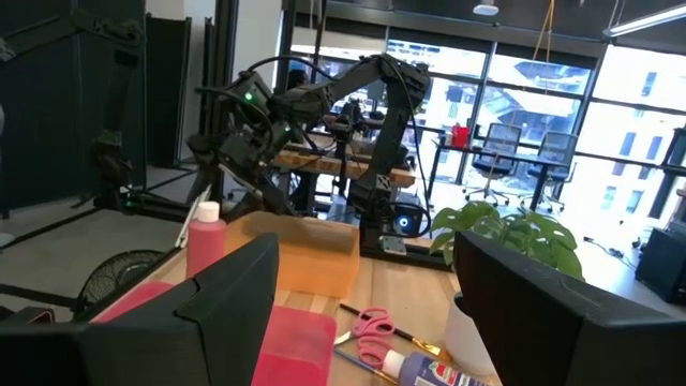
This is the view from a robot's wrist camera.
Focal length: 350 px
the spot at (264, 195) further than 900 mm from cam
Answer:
no
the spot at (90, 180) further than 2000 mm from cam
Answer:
yes
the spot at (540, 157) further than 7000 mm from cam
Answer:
no
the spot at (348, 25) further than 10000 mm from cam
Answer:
no
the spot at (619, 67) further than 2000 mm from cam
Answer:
yes
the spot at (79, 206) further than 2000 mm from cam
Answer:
yes
